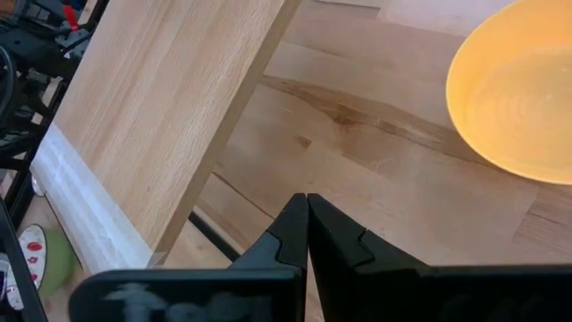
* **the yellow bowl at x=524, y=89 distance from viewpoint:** 202 millimeters
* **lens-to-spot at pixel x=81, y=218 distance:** 201 millimeters
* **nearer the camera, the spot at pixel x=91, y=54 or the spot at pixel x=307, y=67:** the spot at pixel x=91, y=54
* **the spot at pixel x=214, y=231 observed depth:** 330 millimeters
